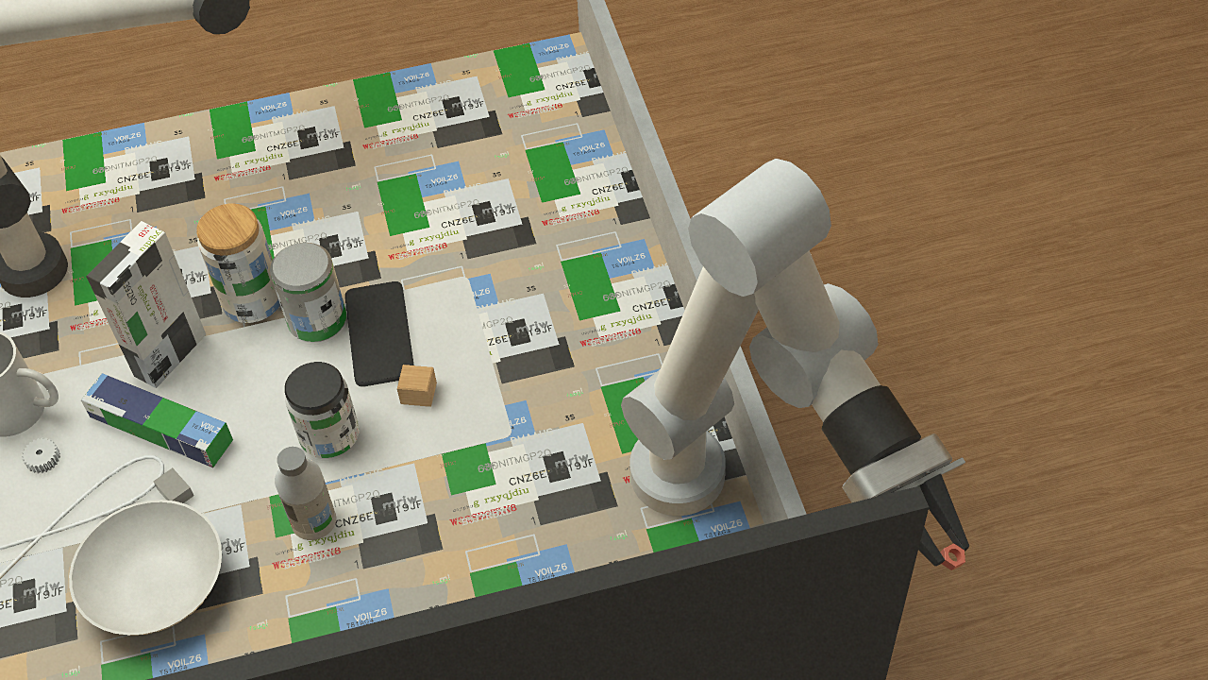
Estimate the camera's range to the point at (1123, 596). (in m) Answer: 2.45 m
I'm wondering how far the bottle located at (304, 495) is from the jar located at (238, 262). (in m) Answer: 0.33 m
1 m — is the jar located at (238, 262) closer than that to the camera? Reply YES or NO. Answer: NO
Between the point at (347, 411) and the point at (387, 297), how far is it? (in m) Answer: 0.22 m
